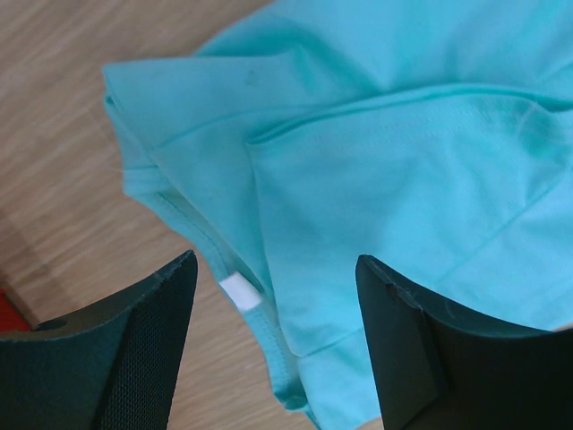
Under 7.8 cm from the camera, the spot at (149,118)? Nope
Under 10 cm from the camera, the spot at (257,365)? Nope
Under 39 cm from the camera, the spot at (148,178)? Yep
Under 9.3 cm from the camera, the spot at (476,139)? Nope
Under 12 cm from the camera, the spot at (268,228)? Nope
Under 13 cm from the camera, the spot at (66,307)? Nope
